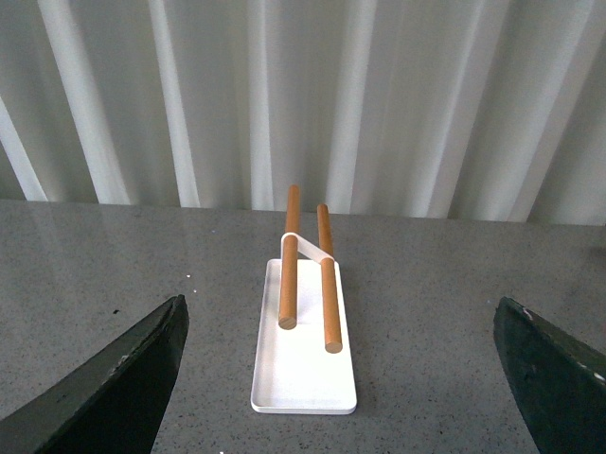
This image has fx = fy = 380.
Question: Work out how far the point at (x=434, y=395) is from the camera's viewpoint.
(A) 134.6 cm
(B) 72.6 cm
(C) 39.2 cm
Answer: C

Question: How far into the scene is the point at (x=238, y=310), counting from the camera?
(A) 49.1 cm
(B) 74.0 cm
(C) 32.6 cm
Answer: A

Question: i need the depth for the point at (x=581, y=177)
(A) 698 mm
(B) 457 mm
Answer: A

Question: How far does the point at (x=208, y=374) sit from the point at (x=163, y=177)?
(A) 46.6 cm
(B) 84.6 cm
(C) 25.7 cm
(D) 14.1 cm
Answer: A

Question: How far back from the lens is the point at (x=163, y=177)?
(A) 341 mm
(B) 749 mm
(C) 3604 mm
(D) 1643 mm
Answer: B

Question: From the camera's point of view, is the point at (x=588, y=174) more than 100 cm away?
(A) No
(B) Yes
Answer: A

